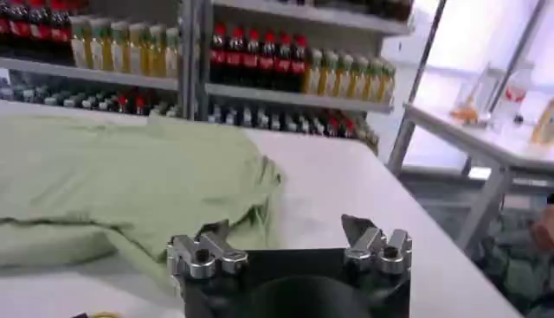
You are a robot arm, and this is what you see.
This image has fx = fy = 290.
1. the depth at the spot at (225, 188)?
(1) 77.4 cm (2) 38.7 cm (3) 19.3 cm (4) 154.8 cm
2
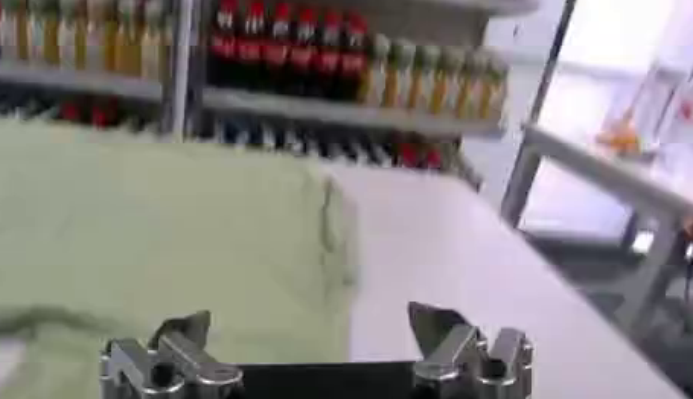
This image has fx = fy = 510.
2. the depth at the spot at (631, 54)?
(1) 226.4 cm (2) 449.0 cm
1
